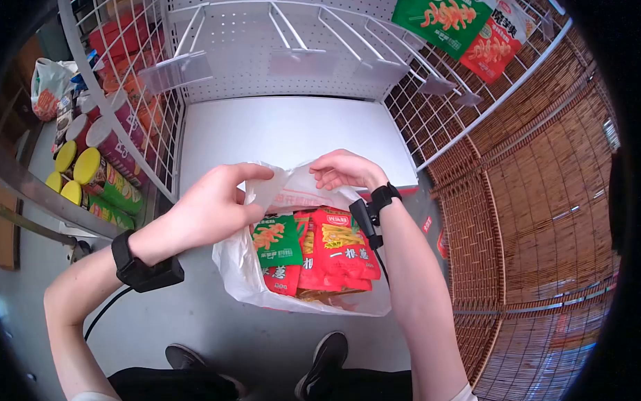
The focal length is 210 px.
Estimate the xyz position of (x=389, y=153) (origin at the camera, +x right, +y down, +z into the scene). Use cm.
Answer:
(22.6, -15.2, 65.9)

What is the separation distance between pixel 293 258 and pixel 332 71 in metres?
0.55

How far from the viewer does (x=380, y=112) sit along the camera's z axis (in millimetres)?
710

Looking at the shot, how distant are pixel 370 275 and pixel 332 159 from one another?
252 millimetres

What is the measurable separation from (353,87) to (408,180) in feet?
1.22

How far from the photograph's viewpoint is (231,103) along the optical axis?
564 millimetres

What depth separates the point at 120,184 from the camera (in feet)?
0.89

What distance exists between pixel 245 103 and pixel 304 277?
0.52 metres

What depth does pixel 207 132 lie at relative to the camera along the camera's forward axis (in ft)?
1.72

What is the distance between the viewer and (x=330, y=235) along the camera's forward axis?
1.540ft

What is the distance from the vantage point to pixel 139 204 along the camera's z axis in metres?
0.37

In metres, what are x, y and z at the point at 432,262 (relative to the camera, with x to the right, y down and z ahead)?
(0.139, 0.074, 0.228)

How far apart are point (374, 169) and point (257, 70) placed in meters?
0.43

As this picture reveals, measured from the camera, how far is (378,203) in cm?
33.3

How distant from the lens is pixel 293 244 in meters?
0.43

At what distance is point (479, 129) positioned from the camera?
56.5 centimetres

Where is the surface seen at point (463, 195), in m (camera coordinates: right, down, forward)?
(0.556, -0.020, 0.691)

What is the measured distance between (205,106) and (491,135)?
944 millimetres
